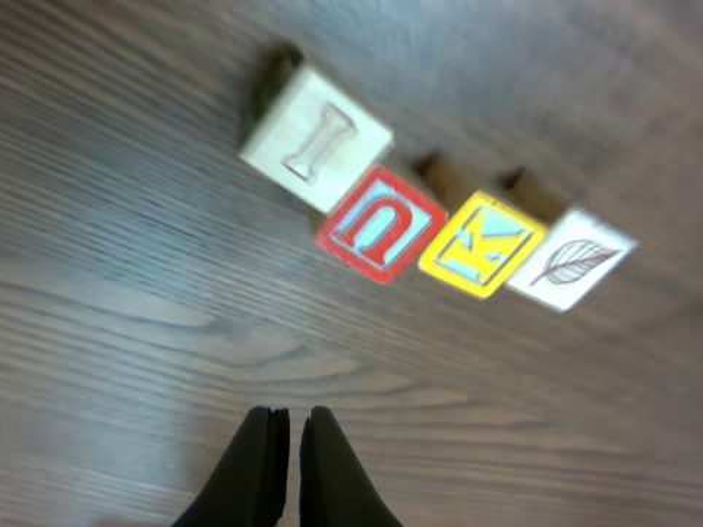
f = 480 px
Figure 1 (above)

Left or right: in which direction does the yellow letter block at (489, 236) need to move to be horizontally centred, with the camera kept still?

Left

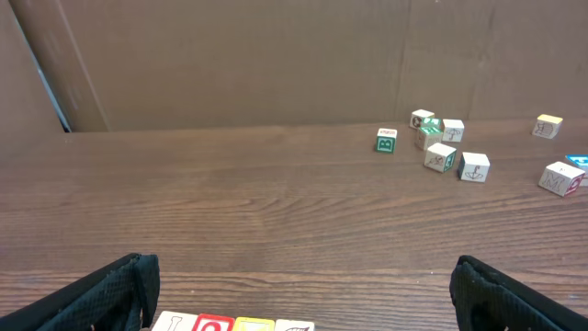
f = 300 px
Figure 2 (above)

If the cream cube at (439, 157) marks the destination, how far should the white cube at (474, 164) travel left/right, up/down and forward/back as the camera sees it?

Left: 0.033 meters; up: 0.009 meters; forward: 0.030 meters

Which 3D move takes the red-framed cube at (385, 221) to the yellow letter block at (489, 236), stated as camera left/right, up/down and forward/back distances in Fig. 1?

Right: 0.032 meters; down: 0.004 meters; forward: 0.005 meters

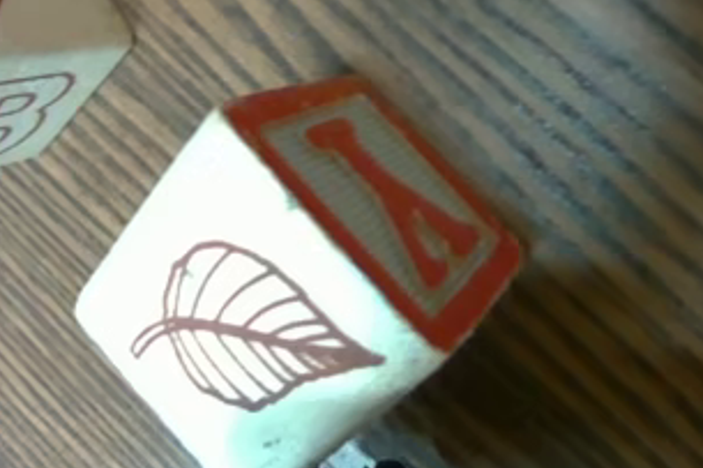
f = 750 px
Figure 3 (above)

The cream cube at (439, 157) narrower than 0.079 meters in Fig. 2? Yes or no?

Yes

